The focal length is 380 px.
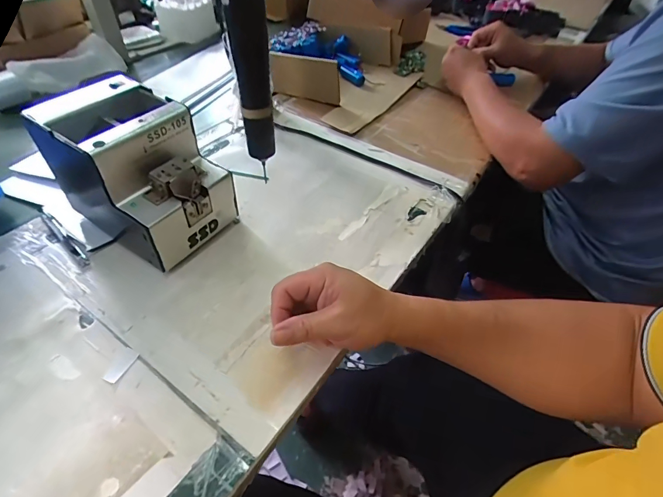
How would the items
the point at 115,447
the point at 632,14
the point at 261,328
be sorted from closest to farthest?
the point at 115,447
the point at 261,328
the point at 632,14

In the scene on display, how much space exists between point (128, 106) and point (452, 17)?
3.391ft

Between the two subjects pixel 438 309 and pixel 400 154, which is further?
pixel 400 154

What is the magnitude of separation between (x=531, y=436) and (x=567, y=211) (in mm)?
417

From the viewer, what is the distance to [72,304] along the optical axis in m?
0.425

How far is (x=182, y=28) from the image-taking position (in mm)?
1029

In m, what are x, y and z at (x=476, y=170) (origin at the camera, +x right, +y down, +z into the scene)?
(0.229, -0.123, 0.605)

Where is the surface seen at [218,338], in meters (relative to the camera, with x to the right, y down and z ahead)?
(-0.117, 0.094, 0.401)

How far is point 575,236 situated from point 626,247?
0.257 feet

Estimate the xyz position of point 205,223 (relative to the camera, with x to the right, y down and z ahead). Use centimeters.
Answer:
(-15.6, -3.1, 47.5)

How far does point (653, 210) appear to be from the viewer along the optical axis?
588 mm

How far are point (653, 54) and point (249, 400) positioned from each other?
612 mm

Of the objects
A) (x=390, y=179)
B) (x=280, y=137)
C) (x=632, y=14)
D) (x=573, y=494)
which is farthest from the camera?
(x=632, y=14)

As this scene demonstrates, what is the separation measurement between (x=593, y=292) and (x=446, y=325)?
51.3 cm

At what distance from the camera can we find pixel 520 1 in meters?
1.001

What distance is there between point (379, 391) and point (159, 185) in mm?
409

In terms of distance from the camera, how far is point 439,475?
53.4cm

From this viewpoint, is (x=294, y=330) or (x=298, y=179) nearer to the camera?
(x=294, y=330)

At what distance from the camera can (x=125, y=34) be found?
1.018m

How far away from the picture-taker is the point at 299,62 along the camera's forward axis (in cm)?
72.8

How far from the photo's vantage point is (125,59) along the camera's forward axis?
2.972ft

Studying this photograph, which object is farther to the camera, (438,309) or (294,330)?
(438,309)

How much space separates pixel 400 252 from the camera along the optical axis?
49.0 centimetres
